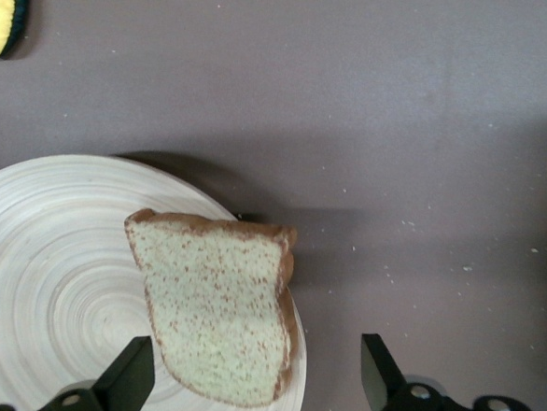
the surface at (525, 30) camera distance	22.6 cm
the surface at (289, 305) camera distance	22.2 cm
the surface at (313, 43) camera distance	24.3 cm
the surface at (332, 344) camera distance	28.7 cm
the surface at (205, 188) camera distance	27.5 cm
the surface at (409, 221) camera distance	25.9 cm
